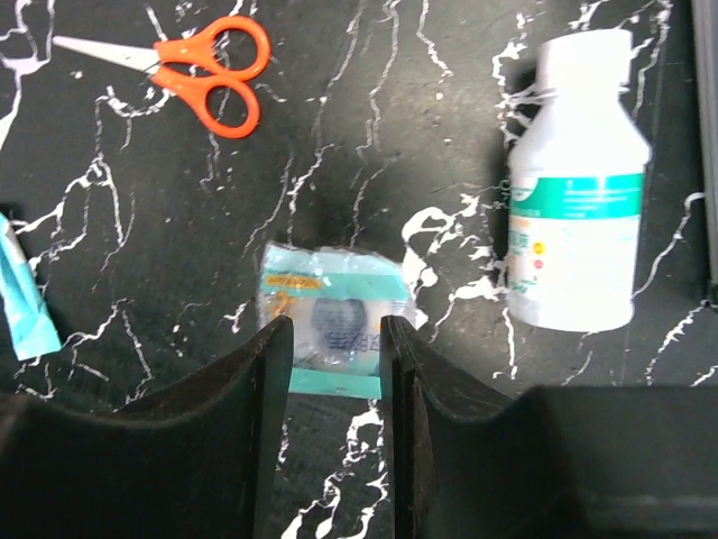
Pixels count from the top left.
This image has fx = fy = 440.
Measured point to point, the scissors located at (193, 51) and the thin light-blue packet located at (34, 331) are 0.16 m apart.
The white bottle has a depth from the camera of 0.14 m.
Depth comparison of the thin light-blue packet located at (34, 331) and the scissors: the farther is the thin light-blue packet.
